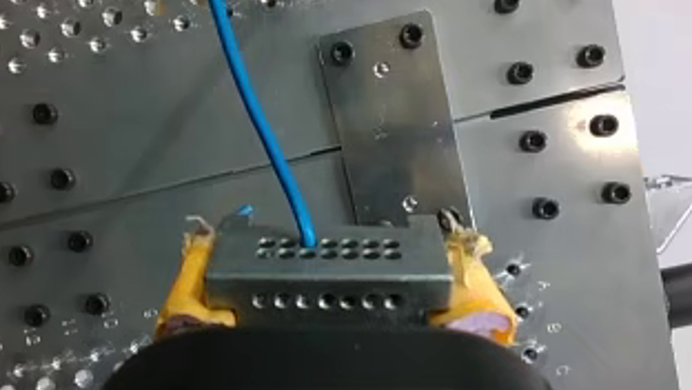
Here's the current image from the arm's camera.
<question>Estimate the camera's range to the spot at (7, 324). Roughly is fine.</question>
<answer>around 32 centimeters</answer>
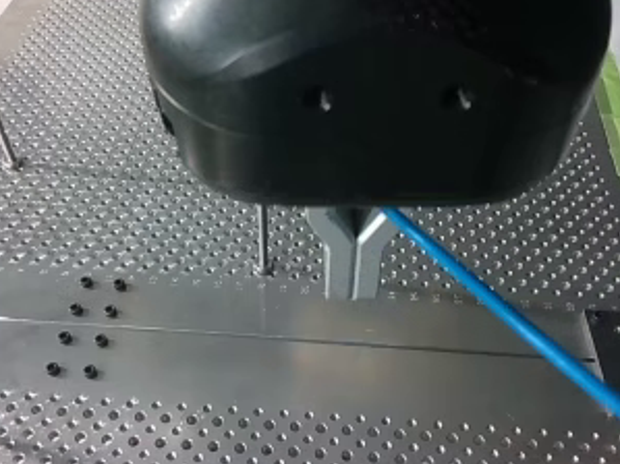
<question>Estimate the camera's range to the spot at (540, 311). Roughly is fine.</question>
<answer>around 57 centimeters</answer>
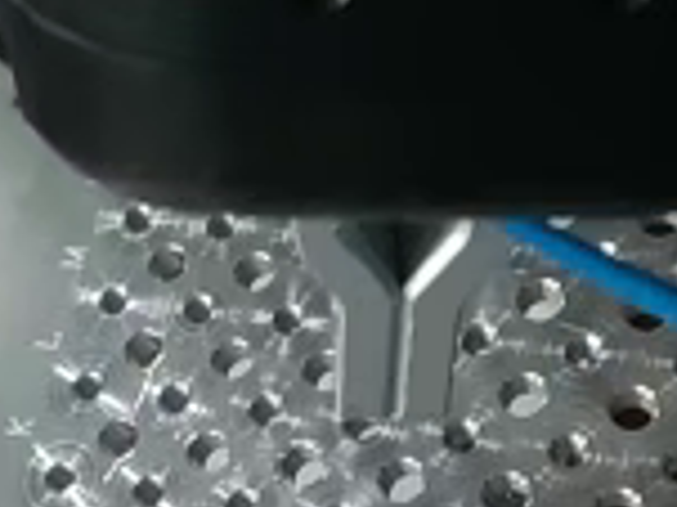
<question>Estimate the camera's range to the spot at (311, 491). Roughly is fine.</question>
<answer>around 26 centimeters</answer>
